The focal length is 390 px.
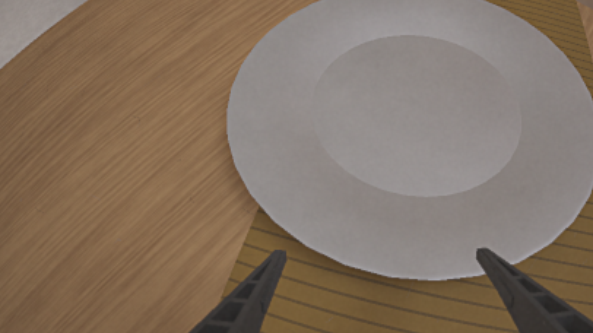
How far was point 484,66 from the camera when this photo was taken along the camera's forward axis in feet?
0.830

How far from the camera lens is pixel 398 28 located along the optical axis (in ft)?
0.934

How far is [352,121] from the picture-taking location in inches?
9.55

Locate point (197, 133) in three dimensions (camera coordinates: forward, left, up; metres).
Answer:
(0.264, 0.069, 0.023)

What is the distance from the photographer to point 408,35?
0.281 metres

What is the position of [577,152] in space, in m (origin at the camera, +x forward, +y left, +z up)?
(0.190, -0.169, 0.008)

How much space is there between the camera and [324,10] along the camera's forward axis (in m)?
0.293

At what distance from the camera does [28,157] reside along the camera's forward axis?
28.6 centimetres

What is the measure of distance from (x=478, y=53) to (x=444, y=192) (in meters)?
0.127

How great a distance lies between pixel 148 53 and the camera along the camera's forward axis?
32.9 cm

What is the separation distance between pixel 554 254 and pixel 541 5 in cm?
25.4

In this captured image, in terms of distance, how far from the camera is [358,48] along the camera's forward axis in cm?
28.0
